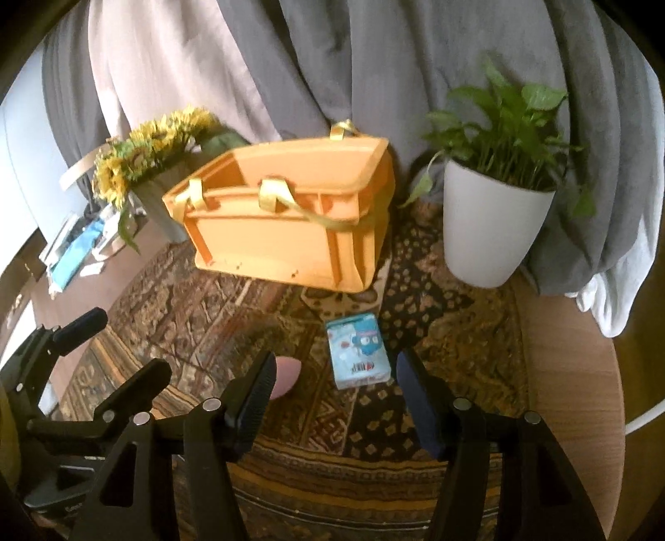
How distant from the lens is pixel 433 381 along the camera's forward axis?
0.289 feet

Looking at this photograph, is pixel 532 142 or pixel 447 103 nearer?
pixel 532 142

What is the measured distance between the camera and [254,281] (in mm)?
352

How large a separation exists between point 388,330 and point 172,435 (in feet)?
0.801

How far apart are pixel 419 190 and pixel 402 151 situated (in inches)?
4.97

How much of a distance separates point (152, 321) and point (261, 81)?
0.436 meters

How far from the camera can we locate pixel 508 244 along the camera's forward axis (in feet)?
0.777

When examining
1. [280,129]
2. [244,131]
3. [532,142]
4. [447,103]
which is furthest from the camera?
[280,129]

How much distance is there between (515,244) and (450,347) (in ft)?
0.450

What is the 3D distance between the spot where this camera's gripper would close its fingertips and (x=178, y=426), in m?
0.085

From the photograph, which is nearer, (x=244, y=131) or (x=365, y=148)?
(x=365, y=148)

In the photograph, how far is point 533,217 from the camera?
7.85 inches

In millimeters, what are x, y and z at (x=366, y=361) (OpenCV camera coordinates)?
(27, 69, 225)

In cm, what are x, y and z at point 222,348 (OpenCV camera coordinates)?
(-13.8, 7.6, 28.1)

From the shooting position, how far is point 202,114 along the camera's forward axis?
35.7 cm

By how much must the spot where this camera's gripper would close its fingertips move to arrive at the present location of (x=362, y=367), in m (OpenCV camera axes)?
(0.022, 0.037, 0.092)

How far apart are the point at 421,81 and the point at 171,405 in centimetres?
52.9

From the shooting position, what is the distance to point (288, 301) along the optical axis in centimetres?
32.3

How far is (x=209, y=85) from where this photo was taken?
332 mm

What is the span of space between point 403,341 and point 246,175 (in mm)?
393

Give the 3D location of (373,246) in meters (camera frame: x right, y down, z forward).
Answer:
(0.044, -0.046, 0.299)

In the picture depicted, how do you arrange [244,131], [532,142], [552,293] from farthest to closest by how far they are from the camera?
[244,131]
[552,293]
[532,142]

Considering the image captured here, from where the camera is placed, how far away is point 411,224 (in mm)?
401

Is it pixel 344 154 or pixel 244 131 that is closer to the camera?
pixel 344 154

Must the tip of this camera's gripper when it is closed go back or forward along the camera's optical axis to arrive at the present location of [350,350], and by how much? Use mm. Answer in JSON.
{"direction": "forward", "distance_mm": 107}

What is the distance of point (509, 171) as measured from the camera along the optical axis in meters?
0.221

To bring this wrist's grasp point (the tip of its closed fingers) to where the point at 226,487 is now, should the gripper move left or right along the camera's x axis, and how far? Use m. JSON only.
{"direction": "left", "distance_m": 0.028}
